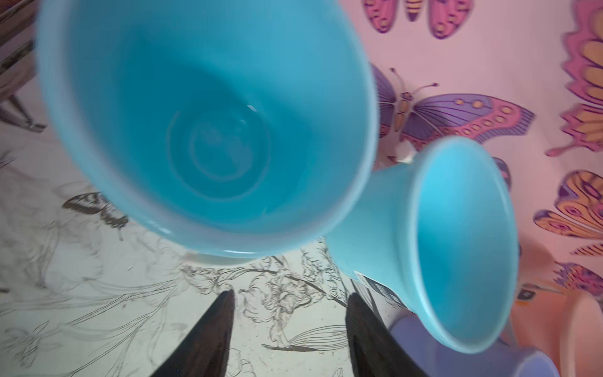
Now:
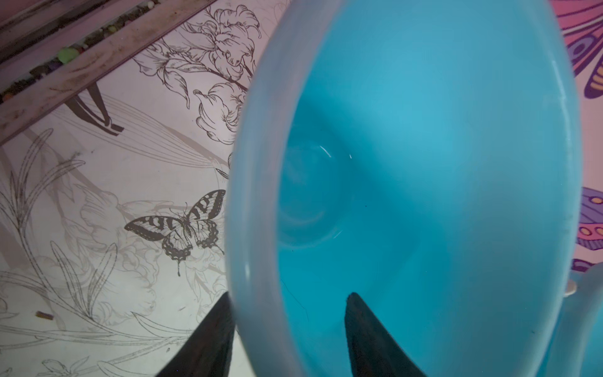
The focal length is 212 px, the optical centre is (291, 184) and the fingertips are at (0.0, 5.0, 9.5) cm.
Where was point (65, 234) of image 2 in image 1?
[7, 219]
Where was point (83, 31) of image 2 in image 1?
out of view
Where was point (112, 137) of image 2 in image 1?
[36, 134]
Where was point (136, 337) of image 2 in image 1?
[91, 298]
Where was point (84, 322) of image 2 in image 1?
[39, 291]
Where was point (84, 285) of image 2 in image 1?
[33, 260]
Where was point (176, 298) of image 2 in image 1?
[123, 260]
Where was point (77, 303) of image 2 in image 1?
[30, 276]
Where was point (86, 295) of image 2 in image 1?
[36, 268]
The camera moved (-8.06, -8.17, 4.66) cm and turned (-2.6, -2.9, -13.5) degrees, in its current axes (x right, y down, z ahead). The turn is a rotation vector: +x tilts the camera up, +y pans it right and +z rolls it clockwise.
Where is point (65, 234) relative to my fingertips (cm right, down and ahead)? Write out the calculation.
Same point in image 1: (7, 219)
Lens distortion: small
Without the rotation = (7, 219) rotated by (2.6, 2.9, 13.5) degrees = (36, 146)
Shift in y = 146 − 234 = -88 px
Pixels from centre = 146 − 184 = -38 px
Depth = (focal length × move down − pixels from centre × move ahead) ÷ shift = (212 × (-8.17) − (-38) × 4.66) ÷ (-88) = (-1732.04 − (-177.08)) ÷ (-88) = -1554.96 ÷ (-88) = 17.7 cm
Right of the camera ≈ -19.0 cm
Down from the camera ≈ 3.9 cm
Offset = (right, down, depth) − fingertips = (-19.0, 3.9, 17.7) − (0.0, 5.0, 9.5) = (-19.0, -1.1, 8.2) cm
Would the fingertips close on that exact spot? no
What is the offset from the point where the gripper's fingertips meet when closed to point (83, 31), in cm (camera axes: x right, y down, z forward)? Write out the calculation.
Same point in image 1: out of view, so can't triangulate
Depth by eye ≈ 18.1 cm
Right of the camera ≈ -17.9 cm
Down from the camera ≈ -12.4 cm
Offset = (right, down, depth) − fingertips = (-17.9, -12.4, 18.1) − (0.0, 5.0, 9.5) = (-17.9, -17.4, 8.6) cm
Would the fingertips close on that exact spot? no
